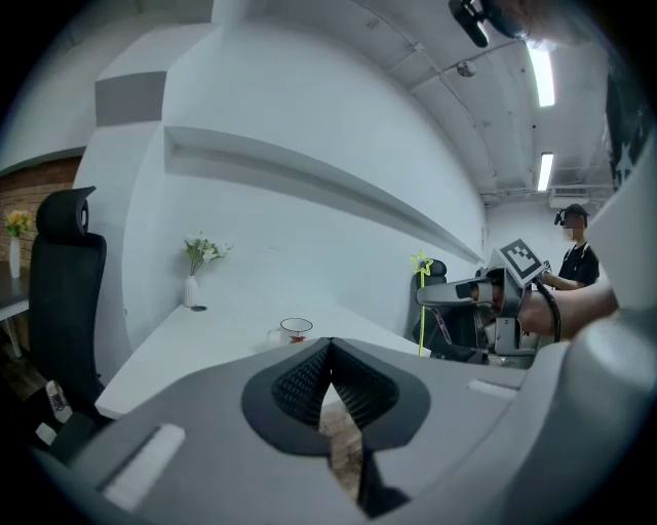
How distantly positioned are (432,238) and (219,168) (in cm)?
193.6

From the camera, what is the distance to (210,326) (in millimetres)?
414

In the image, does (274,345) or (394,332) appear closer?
(274,345)

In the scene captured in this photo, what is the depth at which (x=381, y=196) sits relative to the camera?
38.04 inches

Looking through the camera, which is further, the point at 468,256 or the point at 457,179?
the point at 468,256

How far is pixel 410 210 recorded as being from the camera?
43.70 inches

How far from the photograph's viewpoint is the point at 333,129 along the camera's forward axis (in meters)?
0.691

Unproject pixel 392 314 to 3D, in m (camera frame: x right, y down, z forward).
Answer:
(0.540, 0.447, 1.221)

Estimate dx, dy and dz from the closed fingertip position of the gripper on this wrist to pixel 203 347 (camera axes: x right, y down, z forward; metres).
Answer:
(-0.333, 0.169, 0.197)

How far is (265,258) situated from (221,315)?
32.2 centimetres

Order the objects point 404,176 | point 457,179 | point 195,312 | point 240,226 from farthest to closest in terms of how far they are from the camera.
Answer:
point 457,179 > point 404,176 > point 240,226 > point 195,312

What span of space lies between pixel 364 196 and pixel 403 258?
63.3cm

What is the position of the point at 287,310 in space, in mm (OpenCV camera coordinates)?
(-193, 230, 701)

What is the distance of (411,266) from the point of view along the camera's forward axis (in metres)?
1.316

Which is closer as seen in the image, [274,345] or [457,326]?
[457,326]

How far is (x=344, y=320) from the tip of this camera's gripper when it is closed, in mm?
596

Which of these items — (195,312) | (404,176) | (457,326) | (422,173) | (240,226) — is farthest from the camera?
(422,173)

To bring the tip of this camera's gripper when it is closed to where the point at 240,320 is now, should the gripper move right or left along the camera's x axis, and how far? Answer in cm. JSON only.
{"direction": "left", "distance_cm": 33.6}

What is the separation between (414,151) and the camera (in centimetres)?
109.2

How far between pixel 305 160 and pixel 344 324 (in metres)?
0.778

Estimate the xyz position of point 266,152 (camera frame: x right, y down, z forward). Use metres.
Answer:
(-0.291, -0.511, 0.605)

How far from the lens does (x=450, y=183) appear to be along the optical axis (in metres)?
1.514

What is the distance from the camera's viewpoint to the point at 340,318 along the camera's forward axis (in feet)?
2.255

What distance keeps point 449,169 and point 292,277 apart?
2.289 metres

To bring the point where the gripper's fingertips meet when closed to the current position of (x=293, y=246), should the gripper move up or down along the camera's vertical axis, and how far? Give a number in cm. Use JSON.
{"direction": "up", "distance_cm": 13.1}

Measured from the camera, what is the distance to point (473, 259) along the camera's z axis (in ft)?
8.741

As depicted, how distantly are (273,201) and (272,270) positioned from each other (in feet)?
1.132
